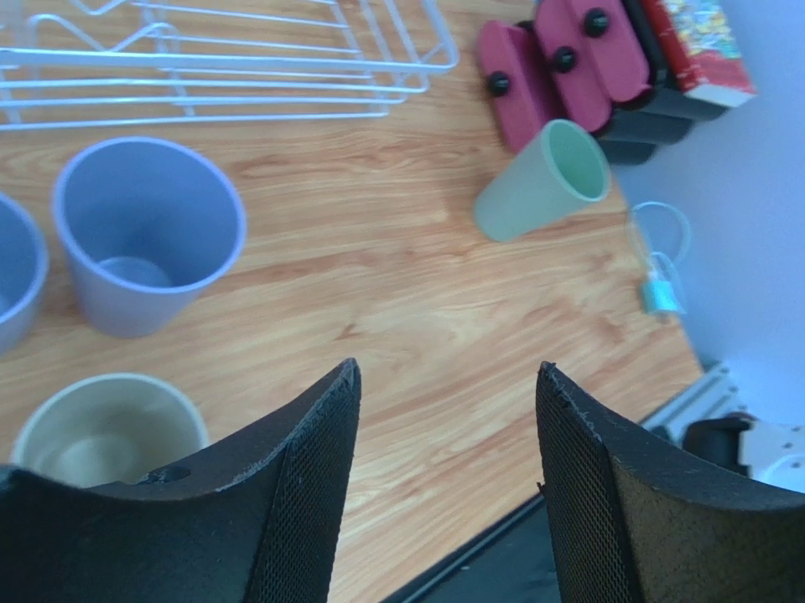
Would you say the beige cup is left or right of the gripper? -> left
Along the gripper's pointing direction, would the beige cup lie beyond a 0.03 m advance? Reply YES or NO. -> YES
